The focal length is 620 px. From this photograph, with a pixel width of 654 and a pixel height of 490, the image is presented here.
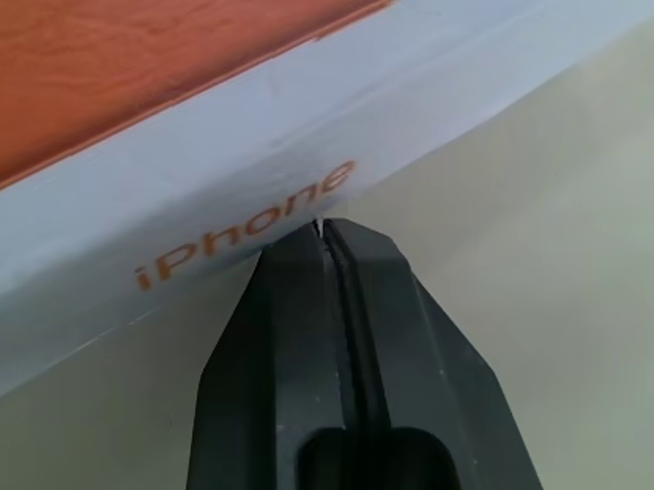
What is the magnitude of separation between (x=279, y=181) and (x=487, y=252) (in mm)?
54

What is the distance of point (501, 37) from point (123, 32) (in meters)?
0.046

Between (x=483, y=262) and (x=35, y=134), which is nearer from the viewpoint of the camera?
(x=35, y=134)

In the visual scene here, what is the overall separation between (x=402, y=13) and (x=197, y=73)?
24 millimetres

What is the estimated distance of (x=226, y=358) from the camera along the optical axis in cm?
6.7

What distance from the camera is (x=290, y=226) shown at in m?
0.087

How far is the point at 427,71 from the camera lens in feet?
0.243

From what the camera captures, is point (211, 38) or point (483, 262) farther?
point (483, 262)

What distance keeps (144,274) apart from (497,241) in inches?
2.69

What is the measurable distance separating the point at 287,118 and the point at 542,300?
69 millimetres

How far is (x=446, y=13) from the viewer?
7.1 cm

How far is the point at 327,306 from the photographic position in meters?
0.071

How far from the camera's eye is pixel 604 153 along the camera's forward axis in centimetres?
12.8

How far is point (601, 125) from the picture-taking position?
0.130 metres

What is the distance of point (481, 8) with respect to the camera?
0.073 meters

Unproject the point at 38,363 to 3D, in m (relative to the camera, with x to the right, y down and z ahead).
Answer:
(-0.036, 0.015, 0.076)

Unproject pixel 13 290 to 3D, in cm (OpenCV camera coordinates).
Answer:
(-3.2, 0.5, 6.0)

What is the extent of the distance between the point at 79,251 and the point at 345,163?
36mm

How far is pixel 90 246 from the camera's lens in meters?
0.062

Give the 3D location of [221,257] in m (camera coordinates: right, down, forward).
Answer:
(-0.014, 0.002, 0.082)
